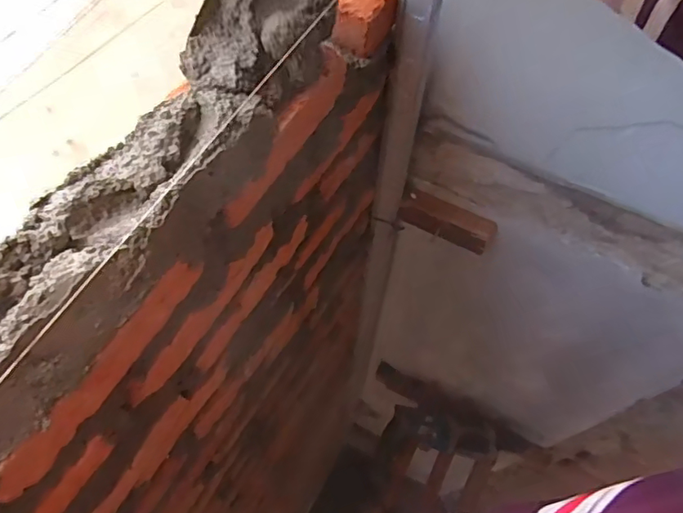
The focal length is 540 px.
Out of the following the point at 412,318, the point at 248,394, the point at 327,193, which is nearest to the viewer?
the point at 327,193

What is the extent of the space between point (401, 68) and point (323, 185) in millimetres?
151

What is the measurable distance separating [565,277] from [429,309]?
37.0cm

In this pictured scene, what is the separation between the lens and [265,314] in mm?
640

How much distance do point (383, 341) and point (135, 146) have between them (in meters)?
1.216

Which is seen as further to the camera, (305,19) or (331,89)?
(331,89)

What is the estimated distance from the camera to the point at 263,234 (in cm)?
49.1

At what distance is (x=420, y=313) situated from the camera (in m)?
1.215

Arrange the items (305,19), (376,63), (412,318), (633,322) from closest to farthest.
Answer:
(305,19) → (376,63) → (633,322) → (412,318)

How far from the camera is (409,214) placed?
845mm

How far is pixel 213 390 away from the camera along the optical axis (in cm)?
60.7

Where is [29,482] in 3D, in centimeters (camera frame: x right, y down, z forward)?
(-19.2, 13.9, 33.1)

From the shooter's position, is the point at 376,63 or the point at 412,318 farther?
the point at 412,318

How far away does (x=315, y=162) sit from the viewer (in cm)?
52.2

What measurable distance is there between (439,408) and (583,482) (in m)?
0.446

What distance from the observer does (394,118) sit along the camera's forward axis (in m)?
0.650

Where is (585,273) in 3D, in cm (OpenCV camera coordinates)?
(36.9, 2.5, 81.5)

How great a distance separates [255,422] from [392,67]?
593mm

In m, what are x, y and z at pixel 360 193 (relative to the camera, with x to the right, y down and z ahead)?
(0.028, -0.091, 0.774)

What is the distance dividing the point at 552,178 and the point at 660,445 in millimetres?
839

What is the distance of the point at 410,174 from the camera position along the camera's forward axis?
81.7cm

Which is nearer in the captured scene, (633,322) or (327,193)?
(327,193)

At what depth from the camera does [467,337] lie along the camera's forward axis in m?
1.182
